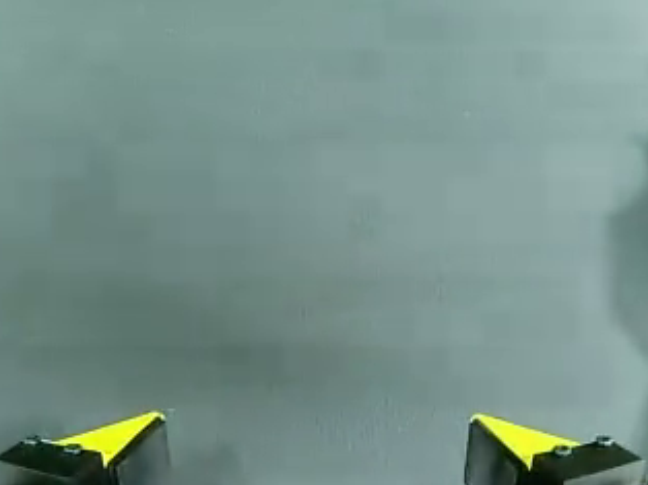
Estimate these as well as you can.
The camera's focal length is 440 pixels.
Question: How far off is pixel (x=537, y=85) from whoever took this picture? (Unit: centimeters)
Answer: About 19 cm from the camera.

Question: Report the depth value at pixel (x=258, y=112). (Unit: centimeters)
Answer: The camera is 18 cm from pixel (x=258, y=112).

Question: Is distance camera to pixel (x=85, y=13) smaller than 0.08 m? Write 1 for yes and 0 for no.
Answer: 0

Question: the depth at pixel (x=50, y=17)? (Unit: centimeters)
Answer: The depth is 17 cm.

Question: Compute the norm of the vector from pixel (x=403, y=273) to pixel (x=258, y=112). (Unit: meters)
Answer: That's roughly 0.09 m.

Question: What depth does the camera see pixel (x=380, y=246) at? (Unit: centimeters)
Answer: Close to 17 cm.

